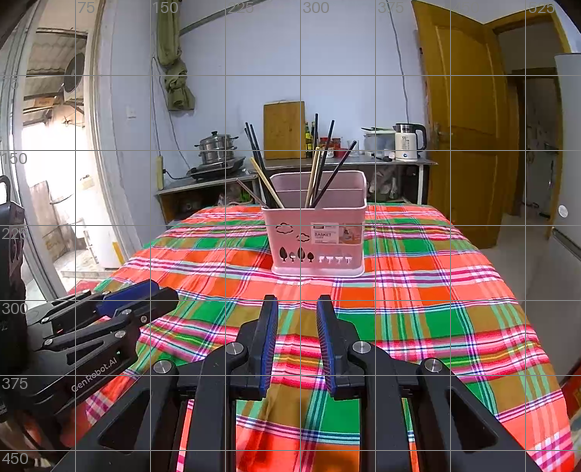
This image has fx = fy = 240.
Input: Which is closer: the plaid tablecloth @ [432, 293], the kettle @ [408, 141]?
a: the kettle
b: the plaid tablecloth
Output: b
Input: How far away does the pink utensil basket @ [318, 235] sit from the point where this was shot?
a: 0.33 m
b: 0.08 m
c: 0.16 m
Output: a
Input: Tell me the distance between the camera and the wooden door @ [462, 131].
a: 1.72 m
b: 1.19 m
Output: b
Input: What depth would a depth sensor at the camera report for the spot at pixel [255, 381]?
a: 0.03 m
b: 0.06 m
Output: b
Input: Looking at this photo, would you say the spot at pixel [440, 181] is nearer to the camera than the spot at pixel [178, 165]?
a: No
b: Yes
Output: b
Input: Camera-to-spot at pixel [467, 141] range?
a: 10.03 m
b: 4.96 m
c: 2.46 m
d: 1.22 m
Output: d
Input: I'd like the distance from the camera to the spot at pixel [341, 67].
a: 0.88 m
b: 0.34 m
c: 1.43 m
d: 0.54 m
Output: c
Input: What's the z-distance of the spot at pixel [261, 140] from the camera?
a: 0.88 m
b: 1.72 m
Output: b
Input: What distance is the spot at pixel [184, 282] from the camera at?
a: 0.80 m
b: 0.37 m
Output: b
